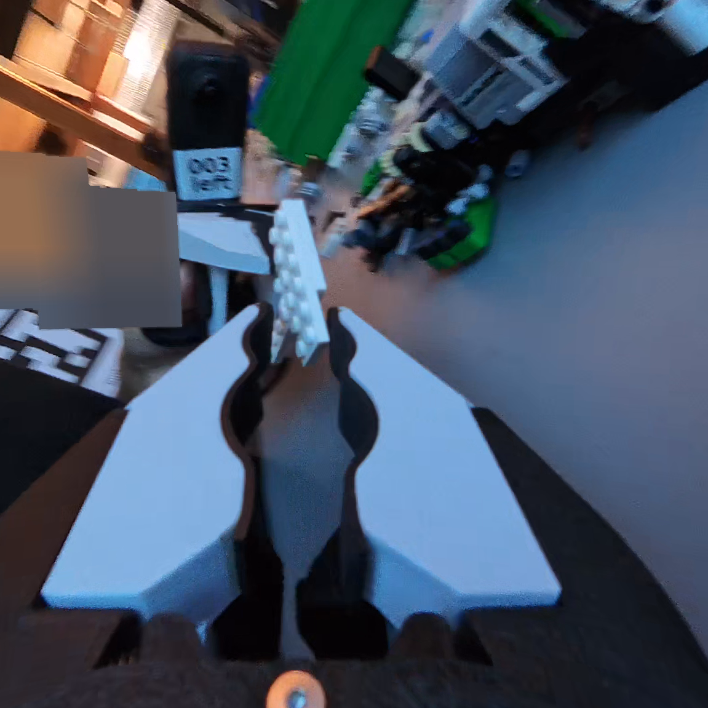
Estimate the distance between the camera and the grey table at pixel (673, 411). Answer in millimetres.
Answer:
122 mm
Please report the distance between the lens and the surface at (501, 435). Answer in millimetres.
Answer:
91 mm
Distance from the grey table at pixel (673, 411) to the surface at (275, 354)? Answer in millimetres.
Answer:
110 mm
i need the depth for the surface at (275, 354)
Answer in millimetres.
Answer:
166 mm
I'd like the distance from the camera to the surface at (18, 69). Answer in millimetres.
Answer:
3617 mm
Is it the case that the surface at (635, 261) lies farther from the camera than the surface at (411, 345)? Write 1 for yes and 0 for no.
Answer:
0
